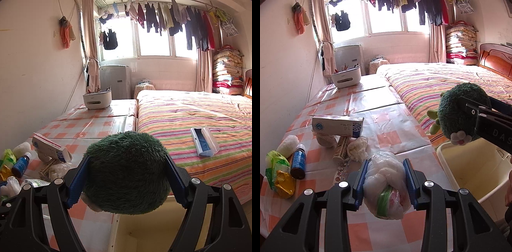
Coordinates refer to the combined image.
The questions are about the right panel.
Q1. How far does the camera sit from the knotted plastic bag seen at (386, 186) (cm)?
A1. 8.5 centimetres.

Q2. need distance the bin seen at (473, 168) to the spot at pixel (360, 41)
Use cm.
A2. ~278.1 centimetres

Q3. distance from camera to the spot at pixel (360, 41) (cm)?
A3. It's 206.9 centimetres away.

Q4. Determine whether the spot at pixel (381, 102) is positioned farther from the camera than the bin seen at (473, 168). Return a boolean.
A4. true

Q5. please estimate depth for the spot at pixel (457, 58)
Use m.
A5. Estimated at 1.881 metres.

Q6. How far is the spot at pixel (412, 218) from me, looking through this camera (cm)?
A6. Looks like 15.1 centimetres.

